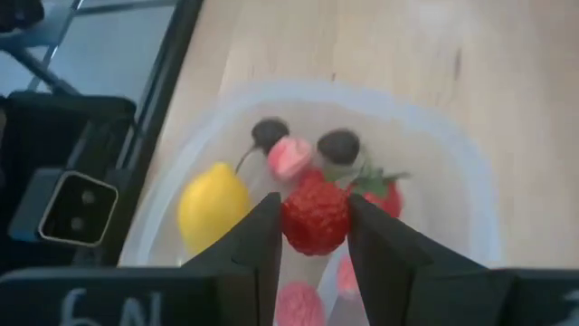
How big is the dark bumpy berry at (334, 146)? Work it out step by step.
Real size ~ 2.6 cm
Edge pixels: (317, 146), (359, 146)
Size in pixels = 359 - 317 = 42 px
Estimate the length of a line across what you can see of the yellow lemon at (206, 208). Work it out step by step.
Real size ~ 4.4 cm
Edge pixels: (180, 229), (241, 182)
Size in pixels = sqrt((241 - 180)**2 + (229 - 182)**2) = 77 px
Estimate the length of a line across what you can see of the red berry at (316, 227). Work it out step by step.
Real size ~ 2.4 cm
Edge pixels: (316, 182), (316, 254)
Size in pixels = 254 - 182 = 72 px
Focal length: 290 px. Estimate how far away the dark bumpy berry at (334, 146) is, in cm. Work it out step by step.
Depth = focal length * real size / size in pixels = 290 * 2.6 / 42 = 18.0 cm
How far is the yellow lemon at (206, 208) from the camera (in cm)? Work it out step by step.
Depth = focal length * real size / size in pixels = 290 * 4.4 / 77 = 16.6 cm
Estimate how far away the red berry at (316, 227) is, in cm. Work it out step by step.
Depth = focal length * real size / size in pixels = 290 * 2.4 / 72 = 9.7 cm
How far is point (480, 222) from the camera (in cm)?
16.8
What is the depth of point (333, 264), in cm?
17.2
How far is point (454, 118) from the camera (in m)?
0.196
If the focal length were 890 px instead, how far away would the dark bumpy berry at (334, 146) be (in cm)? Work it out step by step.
Depth = focal length * real size / size in pixels = 890 * 2.6 / 42 = 55.1 cm
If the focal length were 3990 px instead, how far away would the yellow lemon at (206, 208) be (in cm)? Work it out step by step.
Depth = focal length * real size / size in pixels = 3990 * 4.4 / 77 = 228.0 cm
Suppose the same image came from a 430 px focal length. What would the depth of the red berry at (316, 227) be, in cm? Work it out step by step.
Depth = focal length * real size / size in pixels = 430 * 2.4 / 72 = 14.3 cm
